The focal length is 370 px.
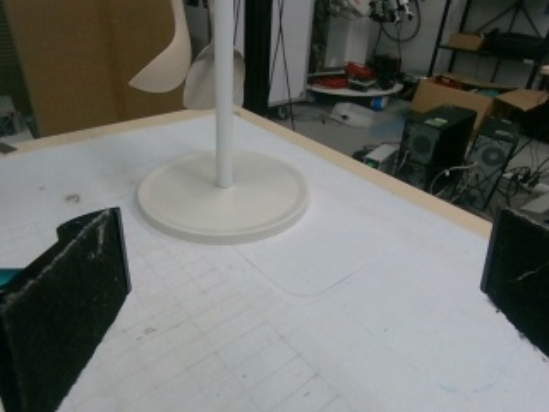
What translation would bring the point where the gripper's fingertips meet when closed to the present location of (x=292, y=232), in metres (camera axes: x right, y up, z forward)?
(0.013, -0.022, 0.291)

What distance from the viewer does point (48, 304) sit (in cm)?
6.2

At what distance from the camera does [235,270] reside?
0.35 m

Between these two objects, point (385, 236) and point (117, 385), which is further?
point (385, 236)

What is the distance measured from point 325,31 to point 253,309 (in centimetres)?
311.9

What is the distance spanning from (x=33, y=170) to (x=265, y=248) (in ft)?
1.15

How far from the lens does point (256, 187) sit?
45.7 cm

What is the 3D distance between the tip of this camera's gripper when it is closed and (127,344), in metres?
0.22

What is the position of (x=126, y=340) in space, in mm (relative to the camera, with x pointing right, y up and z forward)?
(-112, -101, 277)

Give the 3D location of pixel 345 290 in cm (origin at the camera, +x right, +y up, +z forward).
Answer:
(6.3, -7.6, 33.4)

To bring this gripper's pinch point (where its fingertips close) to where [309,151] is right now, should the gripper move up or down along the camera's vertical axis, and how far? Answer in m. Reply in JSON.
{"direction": "up", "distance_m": 0.092}

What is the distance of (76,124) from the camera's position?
1.76 meters

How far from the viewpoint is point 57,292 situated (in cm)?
6.4

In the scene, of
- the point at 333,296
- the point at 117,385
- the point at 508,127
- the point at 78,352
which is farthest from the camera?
the point at 508,127

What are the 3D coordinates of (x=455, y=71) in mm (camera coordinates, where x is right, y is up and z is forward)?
(1469, 1095, 3048)

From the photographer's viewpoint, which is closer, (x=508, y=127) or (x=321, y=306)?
(x=321, y=306)

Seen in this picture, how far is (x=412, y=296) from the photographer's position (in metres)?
0.33

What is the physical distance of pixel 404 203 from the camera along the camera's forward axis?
0.47 m

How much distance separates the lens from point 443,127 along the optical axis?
156.7 cm

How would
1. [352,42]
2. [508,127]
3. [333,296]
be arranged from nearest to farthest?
[333,296] < [508,127] < [352,42]

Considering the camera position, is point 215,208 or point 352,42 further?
point 352,42

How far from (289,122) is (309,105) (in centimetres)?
43.8

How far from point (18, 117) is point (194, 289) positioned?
216.6cm

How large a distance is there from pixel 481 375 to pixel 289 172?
1.011ft

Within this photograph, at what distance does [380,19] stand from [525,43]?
96.0 centimetres

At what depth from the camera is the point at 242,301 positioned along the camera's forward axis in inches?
12.49

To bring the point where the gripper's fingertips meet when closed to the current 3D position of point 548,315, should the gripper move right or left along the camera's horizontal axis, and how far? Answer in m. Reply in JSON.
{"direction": "right", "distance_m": 0.045}
